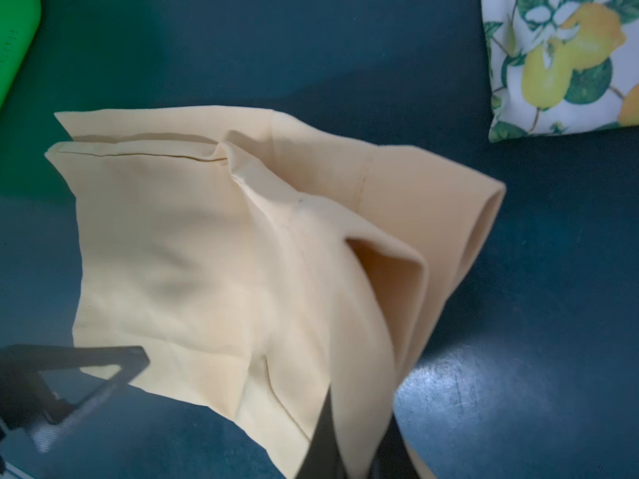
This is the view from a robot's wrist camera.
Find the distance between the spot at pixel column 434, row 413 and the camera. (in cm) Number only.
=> 17.5
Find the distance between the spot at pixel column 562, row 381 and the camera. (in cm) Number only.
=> 13.9
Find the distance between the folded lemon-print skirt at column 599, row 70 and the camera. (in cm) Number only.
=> 9.8
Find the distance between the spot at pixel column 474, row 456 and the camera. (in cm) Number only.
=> 16.6
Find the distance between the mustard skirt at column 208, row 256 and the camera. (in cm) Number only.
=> 24.6
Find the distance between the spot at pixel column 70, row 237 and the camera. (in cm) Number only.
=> 34.3
